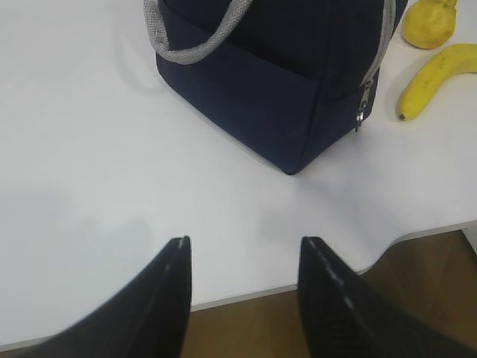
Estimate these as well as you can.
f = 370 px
the zipper at column 391, row 11 in-plane fingertip correction:
118 mm right / 85 mm up
the grey woven strap handle at column 188, row 56 left/right from fingers:
48 mm left
claw alignment to the lunch bag at column 282, row 72:
32 mm right / 39 mm up
the grey woven strap handle at column 188, row 56 offset above or below gripper aim (wrist camera):
51 mm up
the zipper at column 391, row 11 forward separation from fingertips along the approach axis:
223 mm
